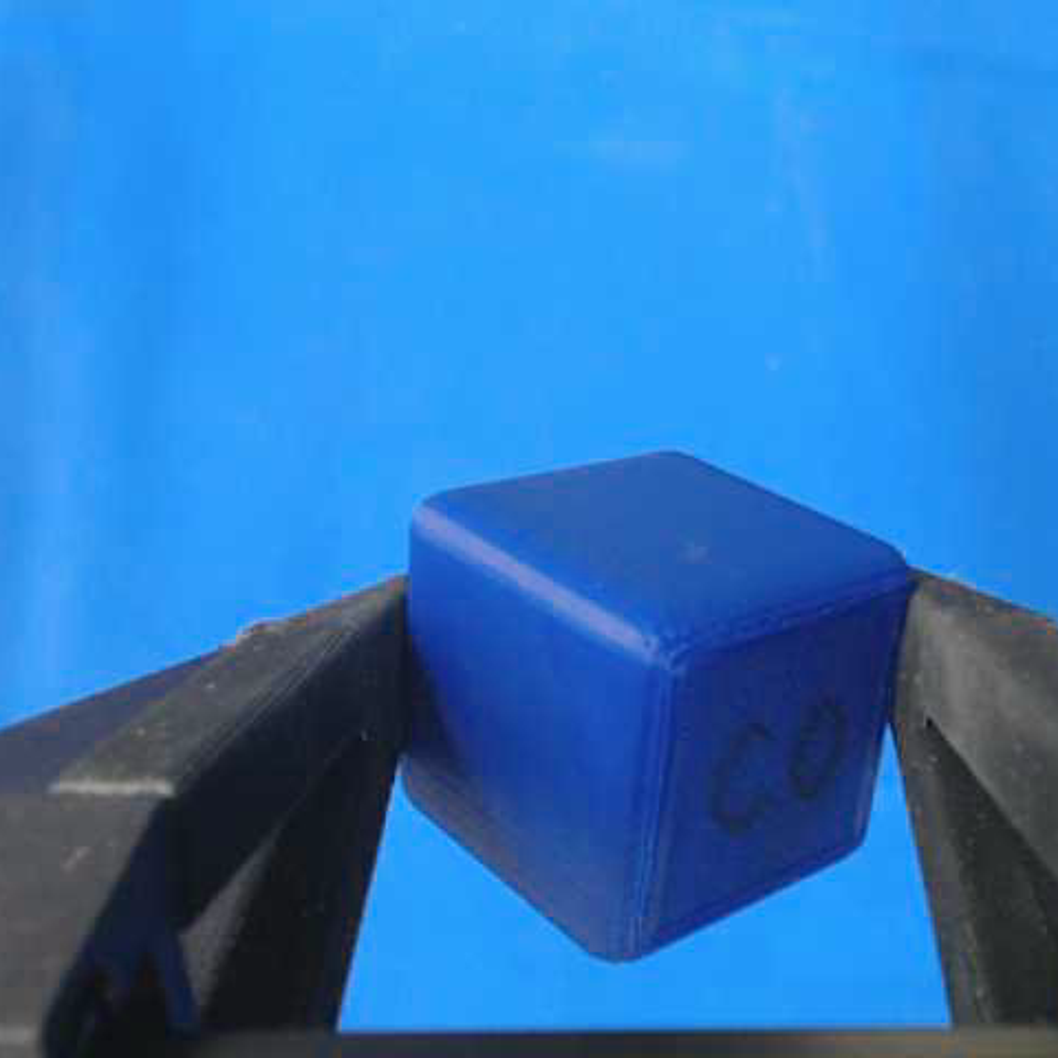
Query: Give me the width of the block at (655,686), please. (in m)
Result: 0.046 metres
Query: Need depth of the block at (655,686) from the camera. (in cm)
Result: I'd estimate 12.2 centimetres.
